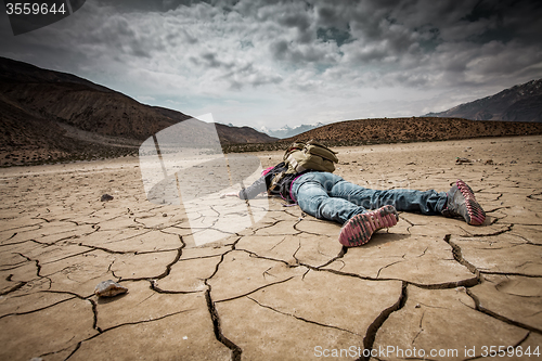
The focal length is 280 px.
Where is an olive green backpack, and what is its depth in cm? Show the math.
Pixel: (310, 157)
Opposite edges: (283, 157), (337, 158)
Size in the image = √((337 - 283)² + (158 - 157)²) = 54 px
Physical size ≈ 32.8 cm
Distance from the camera = focal length × physical size / size in the image = 280 × 32.8 / 54 = 170.1 cm
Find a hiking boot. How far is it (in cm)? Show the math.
Pixel: (366, 226)
Opposite edges: (339, 240), (396, 210)
Size in the image = √((396 - 339)² + (240 - 210)²) = 64 px
Physical size ≈ 25.0 cm
Distance from the camera = focal length × physical size / size in the image = 280 × 25.0 / 64 = 109.4 cm
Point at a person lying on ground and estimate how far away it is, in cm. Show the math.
Pixel: (362, 201)
Opposite edges: (226, 194), (484, 214)
Size in the image = √((484 - 226)² + (214 - 194)²) = 259 px
Physical size ≈ 128.2 cm
Distance from the camera = focal length × physical size / size in the image = 280 × 128.2 / 259 = 138.6 cm
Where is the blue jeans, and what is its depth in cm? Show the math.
Pixel: (357, 197)
Opposite edges: (292, 193), (444, 204)
Size in the image = √((444 - 292)² + (204 - 193)²) = 152 px
Physical size ≈ 78.5 cm
Distance from the camera = focal length × physical size / size in the image = 280 × 78.5 / 152 = 144.6 cm
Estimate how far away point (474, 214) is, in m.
1.227
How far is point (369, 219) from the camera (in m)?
1.112
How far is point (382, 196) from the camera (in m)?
1.454
